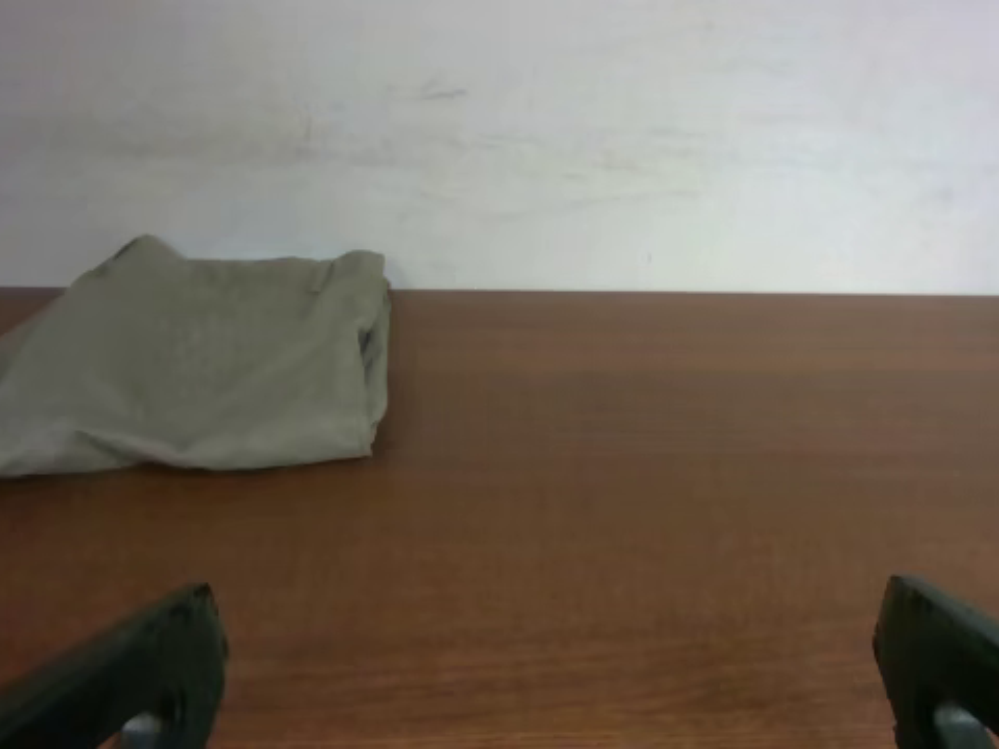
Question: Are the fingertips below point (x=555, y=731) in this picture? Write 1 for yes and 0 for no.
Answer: 0

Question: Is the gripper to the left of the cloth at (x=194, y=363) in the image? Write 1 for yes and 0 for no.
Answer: 0

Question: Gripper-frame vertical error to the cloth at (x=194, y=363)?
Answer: Down by 12.5 cm

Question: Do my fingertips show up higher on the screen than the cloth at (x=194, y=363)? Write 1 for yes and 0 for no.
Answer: 0

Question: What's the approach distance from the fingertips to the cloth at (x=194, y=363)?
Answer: Approximately 35.0 cm

